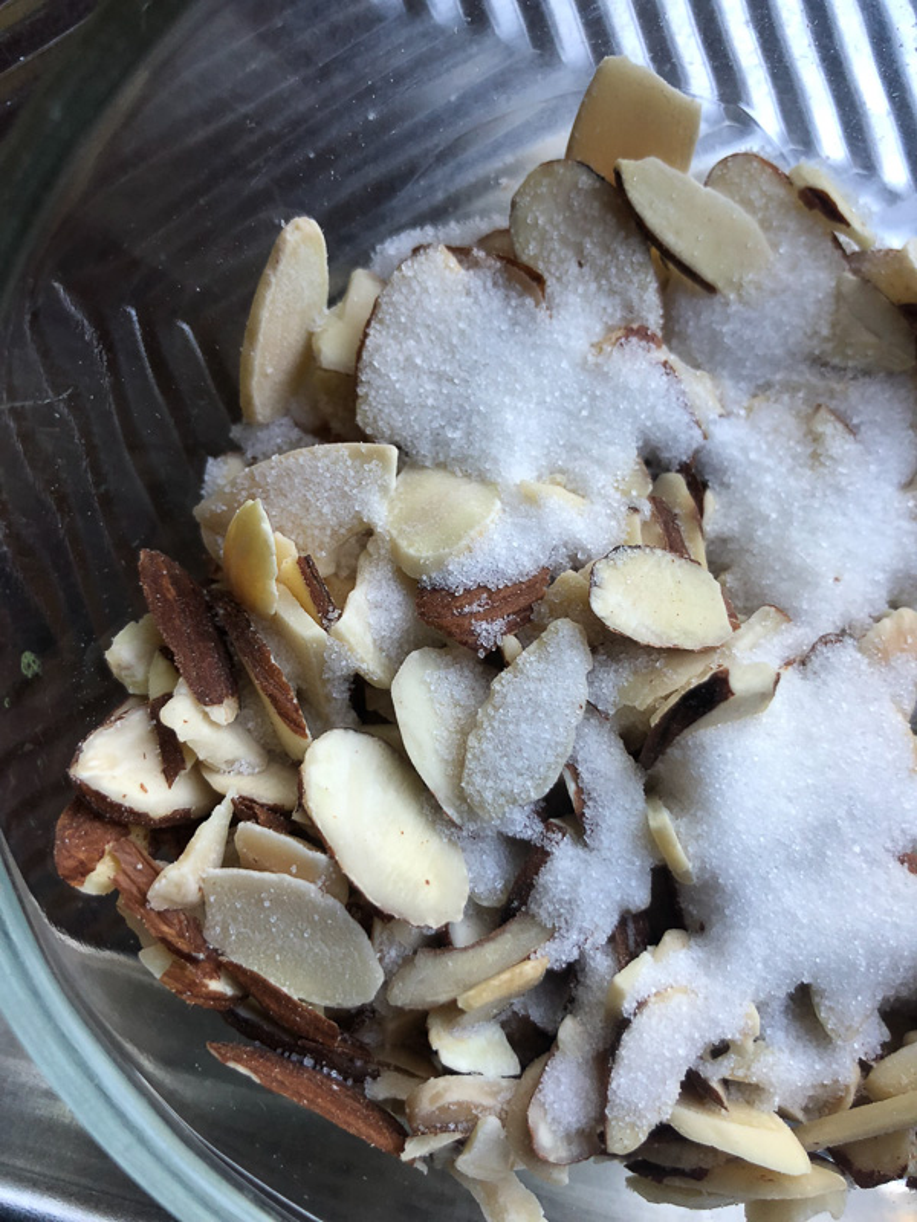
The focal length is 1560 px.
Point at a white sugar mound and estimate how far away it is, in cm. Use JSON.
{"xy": [511, 384], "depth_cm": 13.7}
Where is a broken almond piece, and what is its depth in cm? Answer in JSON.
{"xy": [283, 321], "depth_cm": 13.8}
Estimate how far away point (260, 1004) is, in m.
0.128
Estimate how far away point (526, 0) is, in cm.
16.3
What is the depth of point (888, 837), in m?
0.133
